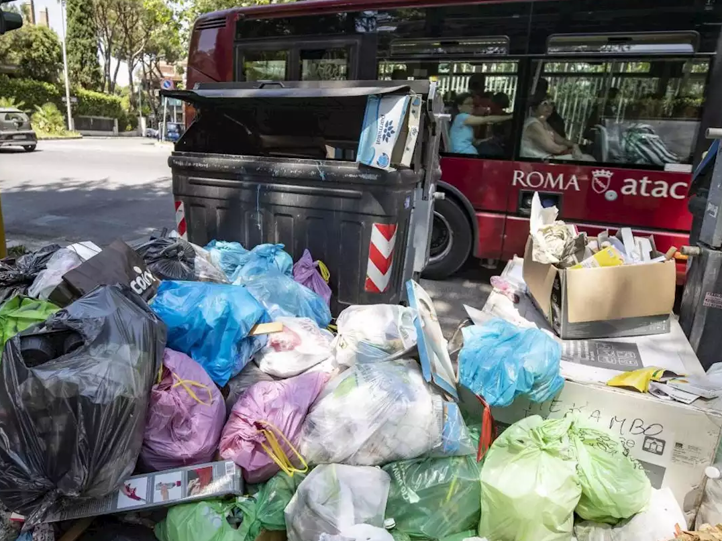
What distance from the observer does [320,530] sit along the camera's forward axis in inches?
68.0

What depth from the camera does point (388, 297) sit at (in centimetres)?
341

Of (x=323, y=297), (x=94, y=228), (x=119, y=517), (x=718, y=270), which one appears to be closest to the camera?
(x=119, y=517)

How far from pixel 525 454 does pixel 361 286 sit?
5.46 ft

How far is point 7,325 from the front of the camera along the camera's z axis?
2.03m

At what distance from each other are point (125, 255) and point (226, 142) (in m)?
2.06

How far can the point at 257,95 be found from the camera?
3.45 meters

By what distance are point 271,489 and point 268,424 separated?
228 millimetres

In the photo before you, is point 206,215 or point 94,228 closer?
point 206,215

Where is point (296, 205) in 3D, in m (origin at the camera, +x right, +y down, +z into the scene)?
(-0.41, -0.42, 3.39)

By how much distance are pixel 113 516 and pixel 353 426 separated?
910 millimetres

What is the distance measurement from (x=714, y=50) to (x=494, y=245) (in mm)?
2290

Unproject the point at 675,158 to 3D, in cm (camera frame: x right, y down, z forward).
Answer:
(259, -93, 444)

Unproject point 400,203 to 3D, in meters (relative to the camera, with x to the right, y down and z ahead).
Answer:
(0.23, -0.41, 3.20)

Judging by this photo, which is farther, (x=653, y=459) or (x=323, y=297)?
(x=323, y=297)

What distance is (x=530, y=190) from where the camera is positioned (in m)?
4.90

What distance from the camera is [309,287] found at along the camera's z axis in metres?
3.28

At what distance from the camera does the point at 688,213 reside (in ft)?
14.6

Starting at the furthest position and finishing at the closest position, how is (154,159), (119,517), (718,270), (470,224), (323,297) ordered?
(154,159), (470,224), (323,297), (718,270), (119,517)

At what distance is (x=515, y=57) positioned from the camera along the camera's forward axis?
4.71 m

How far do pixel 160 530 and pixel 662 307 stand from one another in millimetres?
2387

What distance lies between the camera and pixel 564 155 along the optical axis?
4750mm

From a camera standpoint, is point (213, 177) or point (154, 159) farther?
point (154, 159)
